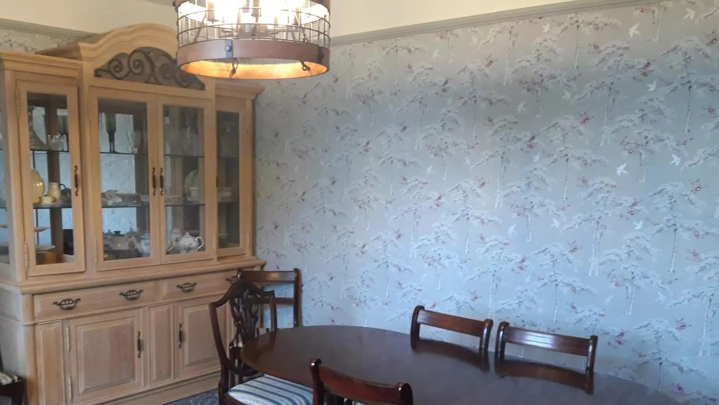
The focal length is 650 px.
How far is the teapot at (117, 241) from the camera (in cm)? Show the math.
Edges: (103, 240), (135, 240)
True size ≈ 18.7 cm
Size in the image = 135 − 103 = 32 px
Depth = focal length × true size ÷ size in the image = 650 × 18.7 ÷ 32 = 379.8 cm
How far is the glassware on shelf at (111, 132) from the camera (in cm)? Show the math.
Edges: (110, 112), (111, 153)
True size ≈ 23.1 cm
Size in the image = √((111 − 110)² + (153 − 112)²) = 41 px
Depth = focal length × true size ÷ size in the image = 650 × 23.1 ÷ 41 = 366.2 cm
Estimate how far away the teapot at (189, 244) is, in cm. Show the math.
Edges: (177, 242), (204, 242)
True size ≈ 17.2 cm
Size in the image = 204 − 177 = 27 px
Depth = focal length × true size ÷ size in the image = 650 × 17.2 ÷ 27 = 414.1 cm
